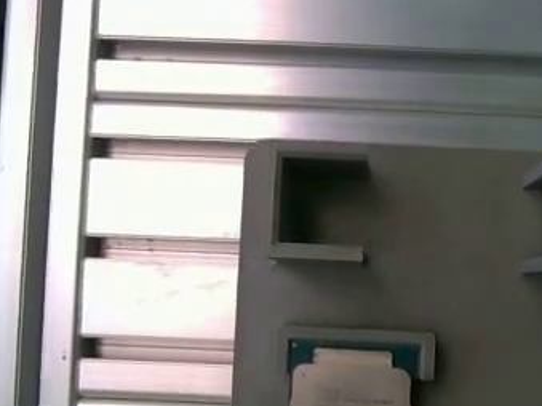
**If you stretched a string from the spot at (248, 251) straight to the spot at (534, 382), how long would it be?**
around 12.1cm

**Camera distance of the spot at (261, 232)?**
around 24.7cm

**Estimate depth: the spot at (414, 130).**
around 25.2cm

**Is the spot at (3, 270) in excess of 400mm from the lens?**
no

